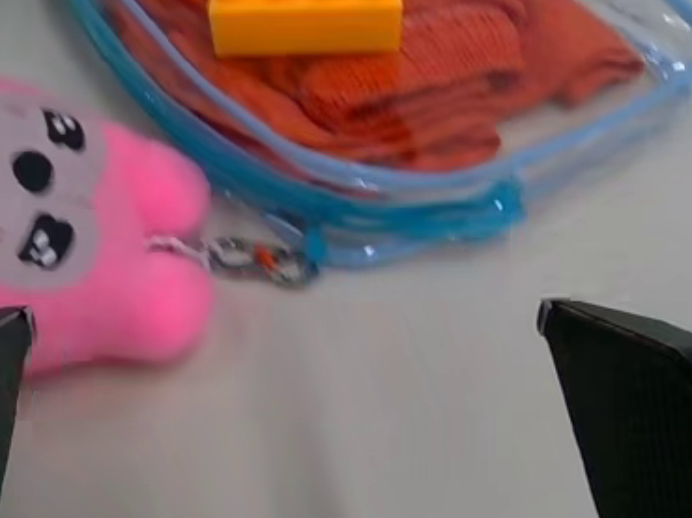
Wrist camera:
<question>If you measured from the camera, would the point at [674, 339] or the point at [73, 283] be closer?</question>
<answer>point at [674, 339]</answer>
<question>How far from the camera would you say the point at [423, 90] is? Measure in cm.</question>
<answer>26.2</answer>
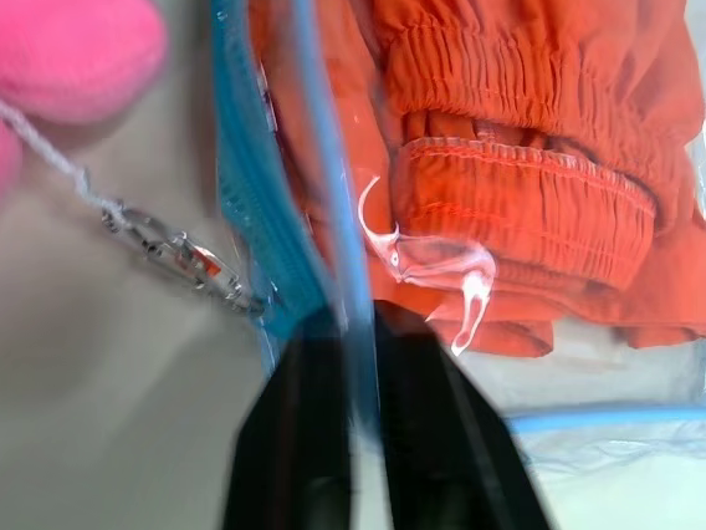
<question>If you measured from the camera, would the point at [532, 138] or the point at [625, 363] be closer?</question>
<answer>point at [532, 138]</answer>
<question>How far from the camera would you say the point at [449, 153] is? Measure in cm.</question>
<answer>11.6</answer>
